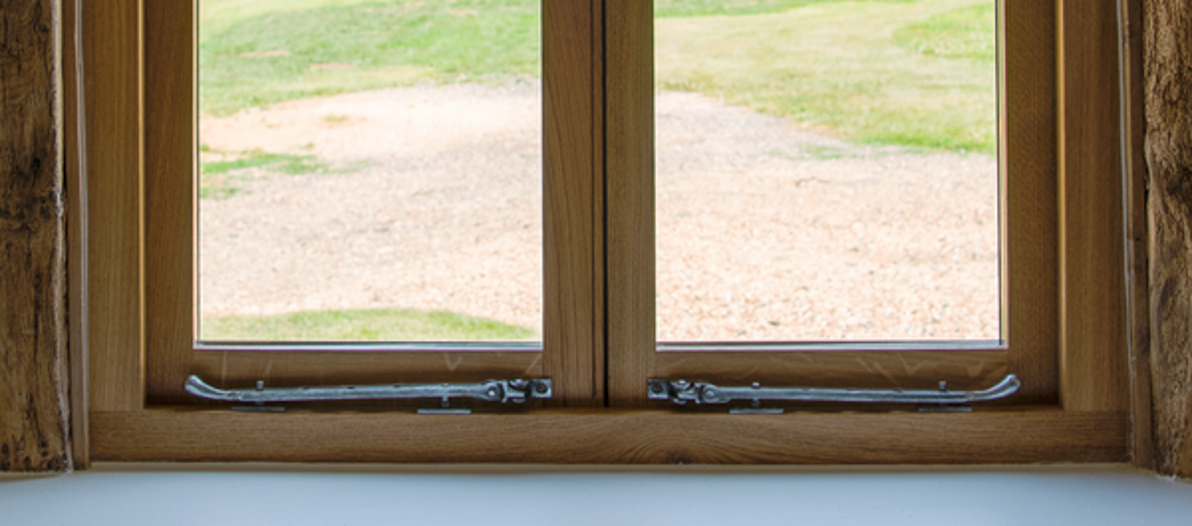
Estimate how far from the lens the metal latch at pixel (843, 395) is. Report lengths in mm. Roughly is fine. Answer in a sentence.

The image puts the metal latch at pixel (843, 395) at a depth of 867 mm.

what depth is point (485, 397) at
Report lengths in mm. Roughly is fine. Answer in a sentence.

The distance between the lens and point (485, 397) is 872 mm.

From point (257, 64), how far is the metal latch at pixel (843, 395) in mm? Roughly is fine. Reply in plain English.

Straight-line distance, point (257, 64) to the metal latch at pixel (843, 395): 563 mm.

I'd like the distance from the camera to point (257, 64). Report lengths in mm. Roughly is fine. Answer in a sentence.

Point (257, 64) is at a depth of 897 mm.

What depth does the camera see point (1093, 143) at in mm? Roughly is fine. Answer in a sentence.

By my estimate, point (1093, 143) is 851 mm from the camera.

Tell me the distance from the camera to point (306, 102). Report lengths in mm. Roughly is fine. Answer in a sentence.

The depth at point (306, 102) is 897 mm.

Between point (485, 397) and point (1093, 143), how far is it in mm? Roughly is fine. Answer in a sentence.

Point (485, 397) lies at a distance from point (1093, 143) of about 533 mm.

